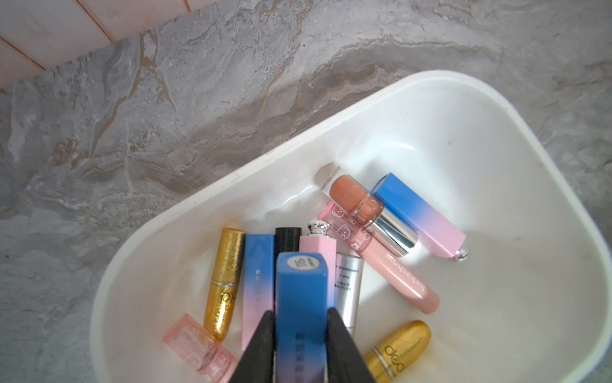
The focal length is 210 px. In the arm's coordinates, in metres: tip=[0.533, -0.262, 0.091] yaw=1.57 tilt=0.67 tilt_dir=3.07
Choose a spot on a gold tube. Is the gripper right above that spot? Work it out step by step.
Gold tube: pixel (225, 281)
Going straight down, the gripper lands at: (300, 317)
Offset right in the image ≈ -0.049 m
Offset up in the image ≈ 0.005 m
Image right, in the arm's axes = (cos(yaw), sin(yaw)) = (cos(1.57), sin(1.57)) = (0.001, 1.000)
Image up, in the arm's axes = (-sin(yaw), cos(yaw)) = (-1.000, 0.001)
Move = offset right · image right + offset up · image up = -0.049 · (0.001, 1.000) + 0.005 · (-1.000, 0.001) = (-0.005, -0.049) m
Target = tip + move = (0.533, -0.262) + (-0.005, -0.049) = (0.528, -0.311) m
Length of the move = √((-0.005)² + (-0.049)²) = 0.049 m
Lined up (within 0.02 m)? 0.049 ≥ 0.02, so no
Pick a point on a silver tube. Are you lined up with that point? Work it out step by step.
Silver tube: pixel (349, 291)
Going straight down, the gripper lands at: (300, 317)
Offset right in the image ≈ 0.037 m
Offset up in the image ≈ -0.002 m
Image right, in the arm's axes = (cos(yaw), sin(yaw)) = (cos(1.57), sin(1.57)) = (0.001, 1.000)
Image up, in the arm's axes = (-sin(yaw), cos(yaw)) = (-1.000, 0.001)
Move = offset right · image right + offset up · image up = 0.037 · (0.001, 1.000) + (-0.002) · (-1.000, 0.001) = (0.002, 0.037) m
Target = tip + move = (0.533, -0.262) + (0.002, 0.037) = (0.535, -0.225) m
Length of the move = √(0.002² + 0.037²) = 0.037 m
Lined up (within 0.02 m)? 0.037 ≥ 0.02, so no
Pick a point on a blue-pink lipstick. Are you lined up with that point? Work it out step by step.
Blue-pink lipstick: pixel (300, 281)
Going straight down, the gripper lands at: (300, 317)
Offset right in the image ≈ -0.001 m
Offset up in the image ≈ 0.018 m
Image right, in the arm's axes = (cos(yaw), sin(yaw)) = (cos(1.57), sin(1.57)) = (0.001, 1.000)
Image up, in the arm's axes = (-sin(yaw), cos(yaw)) = (-1.000, 0.001)
Move = offset right · image right + offset up · image up = -0.001 · (0.001, 1.000) + 0.018 · (-1.000, 0.001) = (-0.018, -0.001) m
Target = tip + move = (0.533, -0.262) + (-0.018, -0.001) = (0.515, -0.263) m
Length of the move = √((-0.018)² + (-0.001)²) = 0.018 m
Lined up (within 0.02 m)? 0.018 < 0.02, so yes
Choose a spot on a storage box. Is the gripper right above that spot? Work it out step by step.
Storage box: pixel (464, 159)
Going straight down, the gripper lands at: (300, 317)
Offset right in the image ≈ 0.118 m
Offset up in the image ≈ 0.083 m
Image right, in the arm's axes = (cos(yaw), sin(yaw)) = (cos(1.57), sin(1.57)) = (0.001, 1.000)
Image up, in the arm's axes = (-sin(yaw), cos(yaw)) = (-1.000, 0.001)
Move = offset right · image right + offset up · image up = 0.118 · (0.001, 1.000) + 0.083 · (-1.000, 0.001) = (-0.083, 0.118) m
Target = tip + move = (0.533, -0.262) + (-0.083, 0.118) = (0.450, -0.144) m
Length of the move = √((-0.083)² + 0.118²) = 0.144 m
Lined up (within 0.02 m)? 0.144 ≥ 0.02, so no
